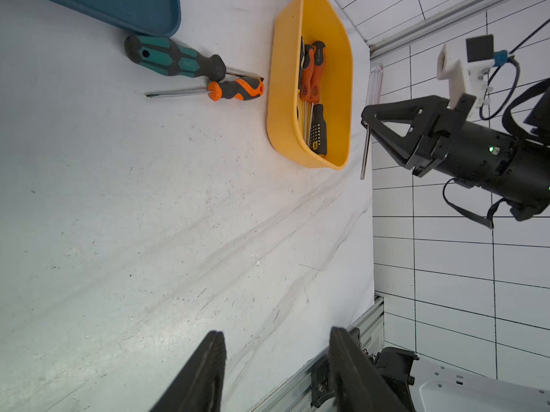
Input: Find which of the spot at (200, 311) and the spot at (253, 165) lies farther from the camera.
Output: The spot at (253, 165)
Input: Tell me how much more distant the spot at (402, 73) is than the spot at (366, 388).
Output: 631 millimeters
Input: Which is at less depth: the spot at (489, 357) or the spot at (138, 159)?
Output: The spot at (138, 159)
